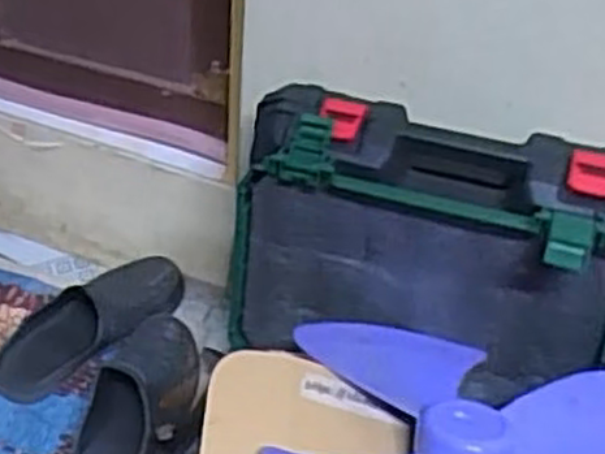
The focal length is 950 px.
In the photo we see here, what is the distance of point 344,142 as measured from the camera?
37.92 inches

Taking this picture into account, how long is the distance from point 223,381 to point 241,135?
1.319 feet

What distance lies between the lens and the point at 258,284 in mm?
1037

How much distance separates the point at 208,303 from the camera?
1.289m

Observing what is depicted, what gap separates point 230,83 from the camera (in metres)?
1.175

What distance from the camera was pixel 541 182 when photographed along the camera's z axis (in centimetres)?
93.5

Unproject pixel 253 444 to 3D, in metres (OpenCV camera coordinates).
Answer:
(-0.043, 0.181, 0.809)

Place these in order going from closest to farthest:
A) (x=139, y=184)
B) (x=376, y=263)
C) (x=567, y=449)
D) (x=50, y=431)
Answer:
(x=567, y=449) < (x=376, y=263) < (x=50, y=431) < (x=139, y=184)

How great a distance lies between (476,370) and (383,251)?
151 millimetres

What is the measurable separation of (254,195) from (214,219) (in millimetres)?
303

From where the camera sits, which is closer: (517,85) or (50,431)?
(517,85)

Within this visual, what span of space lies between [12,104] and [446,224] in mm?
688

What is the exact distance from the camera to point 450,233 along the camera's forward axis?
3.090 ft

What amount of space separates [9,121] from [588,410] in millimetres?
827

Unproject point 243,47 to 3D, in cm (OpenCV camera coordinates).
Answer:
(-7.0, -21.2, 112.0)

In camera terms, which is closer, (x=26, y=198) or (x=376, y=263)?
(x=376, y=263)

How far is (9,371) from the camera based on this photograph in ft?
3.856

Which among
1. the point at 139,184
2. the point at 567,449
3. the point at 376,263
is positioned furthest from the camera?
the point at 139,184

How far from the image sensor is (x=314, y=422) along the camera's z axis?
83.3cm

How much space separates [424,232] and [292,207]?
5.13 inches

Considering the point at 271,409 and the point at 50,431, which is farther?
the point at 50,431

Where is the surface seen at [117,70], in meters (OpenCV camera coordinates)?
(-0.245, -0.207, 1.239)

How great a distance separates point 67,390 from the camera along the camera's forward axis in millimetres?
1154
